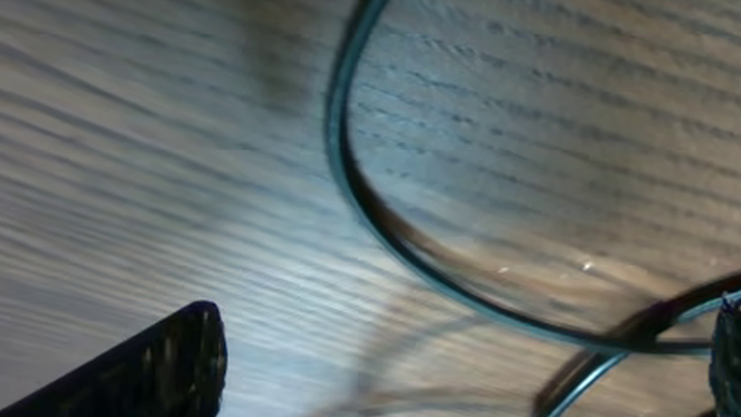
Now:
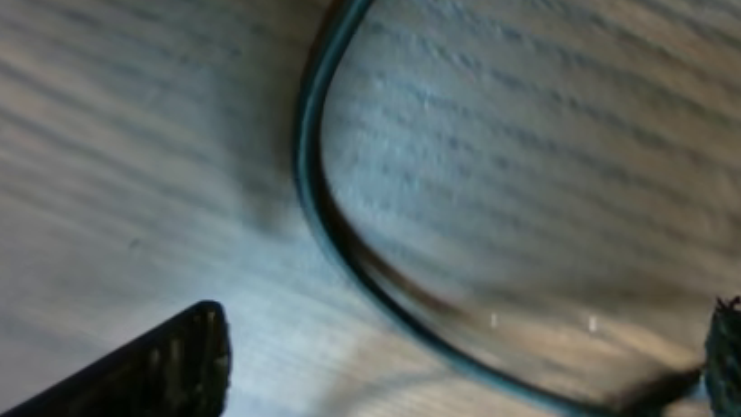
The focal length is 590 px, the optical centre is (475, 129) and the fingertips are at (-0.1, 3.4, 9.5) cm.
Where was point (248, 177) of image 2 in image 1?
[288, 161]
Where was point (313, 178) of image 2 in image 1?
[344, 158]
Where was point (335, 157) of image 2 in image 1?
[360, 138]
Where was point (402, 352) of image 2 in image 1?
[430, 304]
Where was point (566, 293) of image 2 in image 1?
[562, 238]
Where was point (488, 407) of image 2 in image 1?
[509, 347]
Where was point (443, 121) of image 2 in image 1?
[446, 100]
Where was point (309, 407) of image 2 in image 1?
[353, 361]
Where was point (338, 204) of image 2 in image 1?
[365, 178]
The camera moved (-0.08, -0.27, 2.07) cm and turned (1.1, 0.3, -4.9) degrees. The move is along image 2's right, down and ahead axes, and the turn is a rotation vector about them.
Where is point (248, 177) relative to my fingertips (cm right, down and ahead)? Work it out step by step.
Same point in image 1: (288, 161)
Lens distortion: small
Corrected for the turn = (288, 161) rotated by (-1.1, -0.3, 4.9) degrees = (282, 156)
Disparity in x = 282 - 248 = 34 px
Pixels from centre = 282 - 475 = -193 px
Depth = (focal length × move right - pixels from centre × move ahead) / disparity = (590 × (-0.08) - (-193) × 2.07) / 34 = (-47.2 - (-399.51)) / 34 = 352.31 / 34 = 10.4 cm
Right of the camera = (x - centre x) × depth / focal length = (248 - 475) × 10.4 / 590 = -4.0 cm
Down from the camera = (y - centre y) × depth / focal length = (177 - 129) × 10.4 / 590 = 0.8 cm
Offset = (right, down, depth) - fingertips = (-4.0, 0.8, 10.4) - (-0.1, 3.4, 9.5) = (-3.9, -2.6, 0.9) cm
Is that point where the fingertips would close? no
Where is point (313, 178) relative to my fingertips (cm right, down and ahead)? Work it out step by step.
Same point in image 1: (344, 158)
Lens distortion: small
Corrected for the turn = (344, 158) rotated by (-1.1, -0.3, 4.9) degrees = (338, 158)
Disparity in x = 338 - 313 = 25 px
Pixels from centre = 338 - 475 = -137 px
Depth = (focal length × move right - pixels from centre × move ahead) / disparity = (590 × (-0.08) - (-137) × 2.07) / 25 = (-47.2 - (-283.59)) / 25 = 236.39 / 25 = 9.5 cm
Right of the camera = (x - centre x) × depth / focal length = (313 - 475) × 9.5 / 590 = -2.6 cm
Down from the camera = (y - centre y) × depth / focal length = (178 - 129) × 9.5 / 590 = 0.8 cm
Offset = (right, down, depth) - fingertips = (-2.6, 0.8, 9.5) - (-0.1, 3.4, 9.5) = (-2.5, -2.6, 0.0) cm
Is that point where the fingertips would close? no
